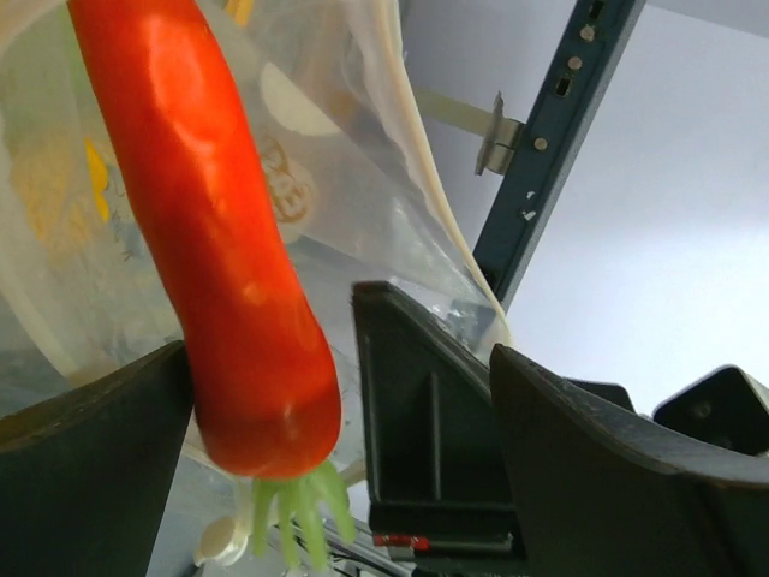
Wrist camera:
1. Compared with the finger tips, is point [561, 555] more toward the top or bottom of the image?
bottom
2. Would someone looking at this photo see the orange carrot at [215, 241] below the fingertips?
no
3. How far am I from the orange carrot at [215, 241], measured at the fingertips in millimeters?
52
